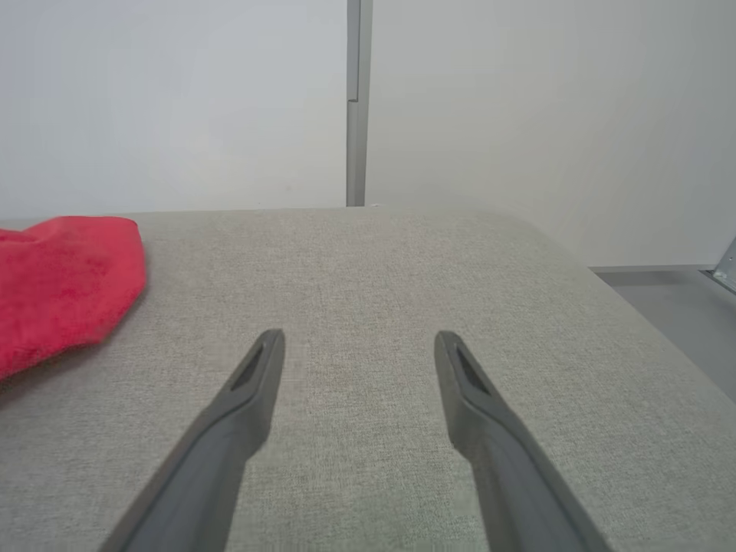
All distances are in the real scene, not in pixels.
distance between the point at (149, 120) and the point at (100, 410)	478 mm.
depth reading for the point at (149, 120)	530 mm.
the point at (454, 478) camera depth	188 mm.
